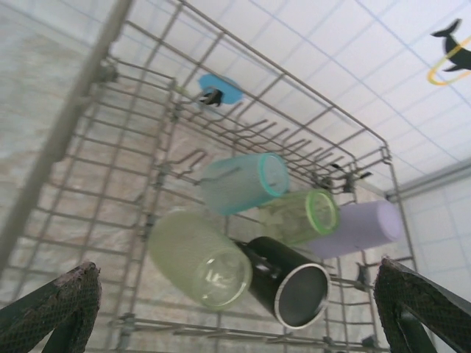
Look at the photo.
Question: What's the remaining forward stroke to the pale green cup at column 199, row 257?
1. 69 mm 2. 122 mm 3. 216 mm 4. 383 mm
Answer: 2. 122 mm

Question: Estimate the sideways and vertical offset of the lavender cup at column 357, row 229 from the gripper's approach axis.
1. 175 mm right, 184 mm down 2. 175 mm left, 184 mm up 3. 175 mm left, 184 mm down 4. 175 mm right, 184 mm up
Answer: 1. 175 mm right, 184 mm down

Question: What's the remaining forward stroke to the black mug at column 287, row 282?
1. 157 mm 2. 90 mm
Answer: 1. 157 mm

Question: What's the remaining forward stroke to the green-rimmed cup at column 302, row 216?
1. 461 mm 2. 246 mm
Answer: 2. 246 mm

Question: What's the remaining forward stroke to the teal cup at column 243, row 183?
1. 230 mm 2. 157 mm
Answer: 1. 230 mm

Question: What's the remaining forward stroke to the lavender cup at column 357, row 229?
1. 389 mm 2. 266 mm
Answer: 2. 266 mm

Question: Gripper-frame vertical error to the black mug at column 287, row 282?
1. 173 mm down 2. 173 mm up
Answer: 1. 173 mm down

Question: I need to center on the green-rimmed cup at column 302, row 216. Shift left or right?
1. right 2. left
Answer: 1. right

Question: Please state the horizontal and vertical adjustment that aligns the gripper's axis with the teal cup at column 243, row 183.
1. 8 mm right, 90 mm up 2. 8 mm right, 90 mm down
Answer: 2. 8 mm right, 90 mm down

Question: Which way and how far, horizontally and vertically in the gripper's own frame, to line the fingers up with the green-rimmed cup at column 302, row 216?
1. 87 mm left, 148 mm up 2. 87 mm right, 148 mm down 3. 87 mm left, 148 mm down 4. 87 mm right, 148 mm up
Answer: 2. 87 mm right, 148 mm down

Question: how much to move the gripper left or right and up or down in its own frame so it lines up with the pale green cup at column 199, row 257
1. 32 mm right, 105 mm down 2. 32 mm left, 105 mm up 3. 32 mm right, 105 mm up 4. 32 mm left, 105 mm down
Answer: 4. 32 mm left, 105 mm down

